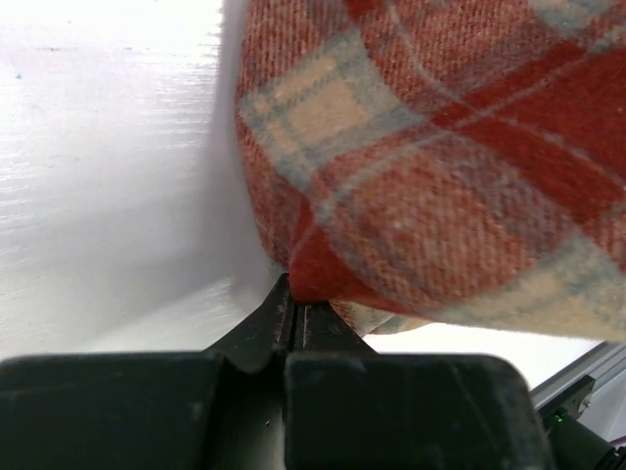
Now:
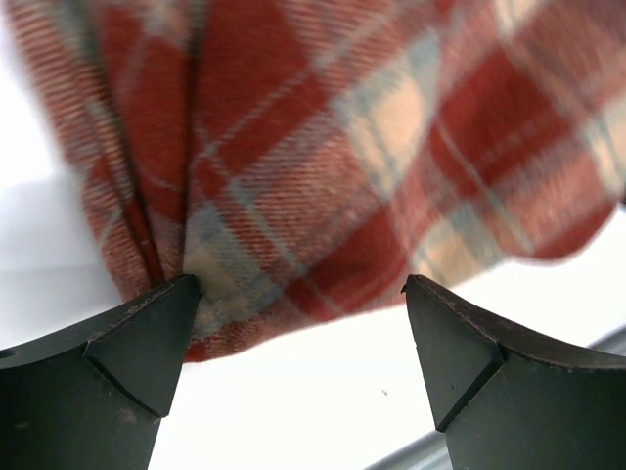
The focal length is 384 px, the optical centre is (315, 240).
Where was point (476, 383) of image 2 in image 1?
on the gripper
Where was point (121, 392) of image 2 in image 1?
on the gripper
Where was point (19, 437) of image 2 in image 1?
on the gripper
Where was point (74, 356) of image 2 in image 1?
on the gripper
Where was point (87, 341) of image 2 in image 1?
on the gripper
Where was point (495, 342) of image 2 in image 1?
on the gripper
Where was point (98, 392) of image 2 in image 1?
on the gripper
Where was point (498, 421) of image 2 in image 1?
on the gripper
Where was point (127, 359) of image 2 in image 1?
on the gripper
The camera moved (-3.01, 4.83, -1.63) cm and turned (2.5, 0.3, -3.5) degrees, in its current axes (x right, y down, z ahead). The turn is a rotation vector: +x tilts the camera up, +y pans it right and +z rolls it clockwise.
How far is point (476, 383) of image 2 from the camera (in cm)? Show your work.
In image 1: it moves with the camera, so can't triangulate
Estimated depth ≈ 8.8 cm
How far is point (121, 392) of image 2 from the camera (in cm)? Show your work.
In image 1: it moves with the camera, so can't triangulate
Estimated depth ≈ 9.3 cm
